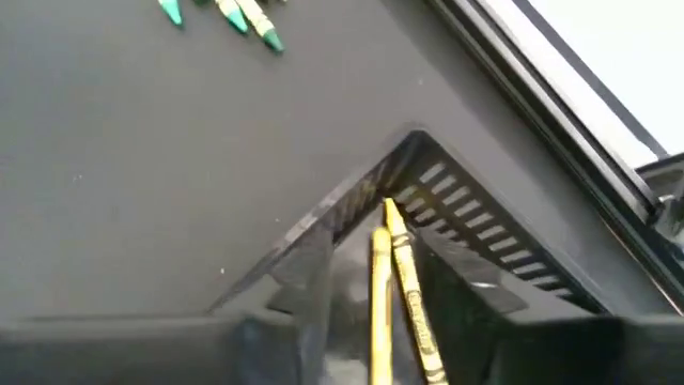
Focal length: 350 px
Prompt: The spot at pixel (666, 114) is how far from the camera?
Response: 54.8 inches

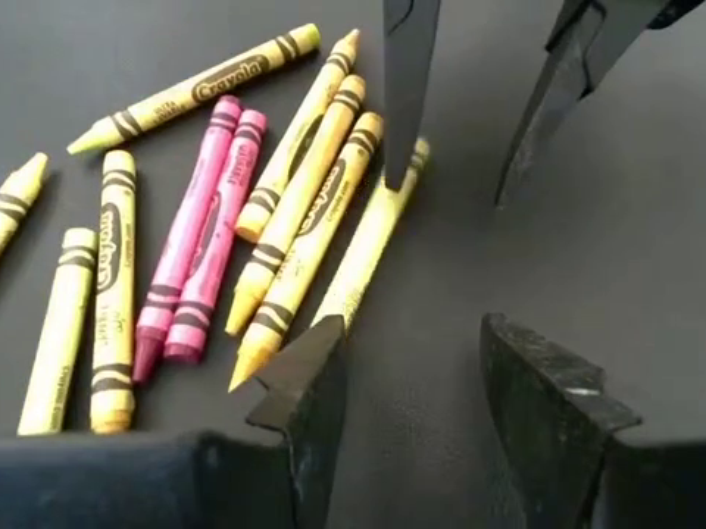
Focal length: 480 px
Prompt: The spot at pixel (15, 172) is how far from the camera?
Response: 5.8 inches

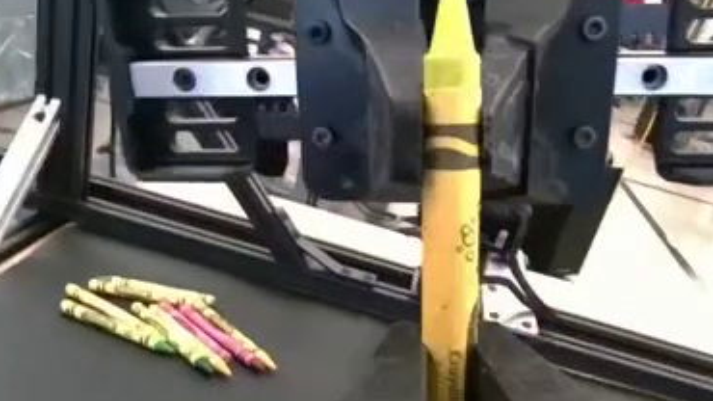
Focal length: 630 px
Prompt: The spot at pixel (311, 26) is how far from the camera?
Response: 5.7 inches

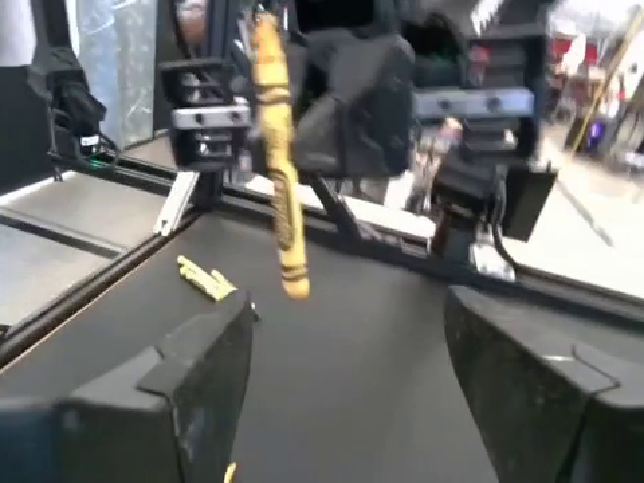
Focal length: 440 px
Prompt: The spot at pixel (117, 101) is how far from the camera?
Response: 109.3 inches

